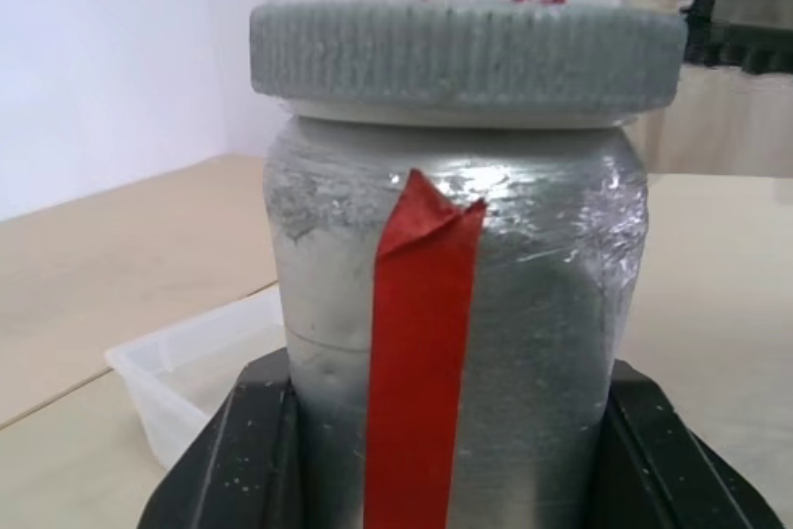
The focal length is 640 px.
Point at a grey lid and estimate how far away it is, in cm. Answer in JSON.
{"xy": [501, 64], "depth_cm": 5.8}
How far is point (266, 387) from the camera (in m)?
0.080
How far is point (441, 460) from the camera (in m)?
0.068
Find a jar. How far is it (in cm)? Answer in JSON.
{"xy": [501, 99], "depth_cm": 5.9}
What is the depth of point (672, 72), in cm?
6.3
